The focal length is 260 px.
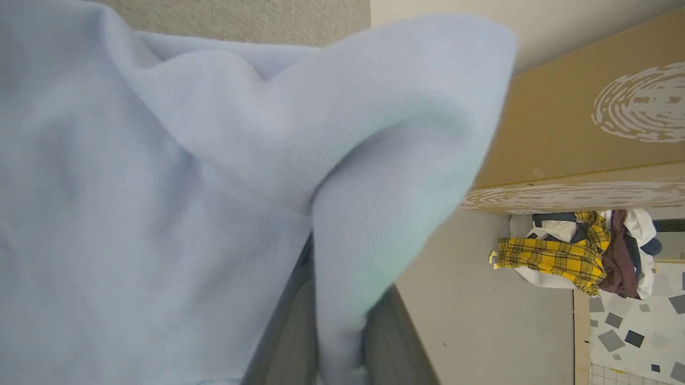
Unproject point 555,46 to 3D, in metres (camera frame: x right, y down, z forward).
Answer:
(0.453, -0.355, 0.543)

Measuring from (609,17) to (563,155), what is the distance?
0.919 feet

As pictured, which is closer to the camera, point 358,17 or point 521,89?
point 358,17

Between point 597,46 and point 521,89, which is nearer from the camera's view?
point 597,46

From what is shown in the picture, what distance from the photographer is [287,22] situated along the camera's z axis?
0.689ft

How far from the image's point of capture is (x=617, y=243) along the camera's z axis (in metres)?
0.882

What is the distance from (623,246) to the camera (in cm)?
87.3

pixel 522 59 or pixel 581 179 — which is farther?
pixel 522 59

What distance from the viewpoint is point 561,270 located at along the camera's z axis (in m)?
0.926

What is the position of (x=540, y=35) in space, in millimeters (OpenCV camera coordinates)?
(403, -362, 520)

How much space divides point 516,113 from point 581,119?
0.426ft

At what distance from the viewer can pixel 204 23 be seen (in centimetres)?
16.8

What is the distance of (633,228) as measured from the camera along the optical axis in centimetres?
85.2

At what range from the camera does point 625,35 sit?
16.02 inches

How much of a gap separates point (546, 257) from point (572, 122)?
0.695 metres

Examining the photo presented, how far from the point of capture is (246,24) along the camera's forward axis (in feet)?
0.616

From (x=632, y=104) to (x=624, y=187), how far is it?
0.196 metres

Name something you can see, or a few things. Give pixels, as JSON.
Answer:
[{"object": "shirt", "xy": [161, 161]}]
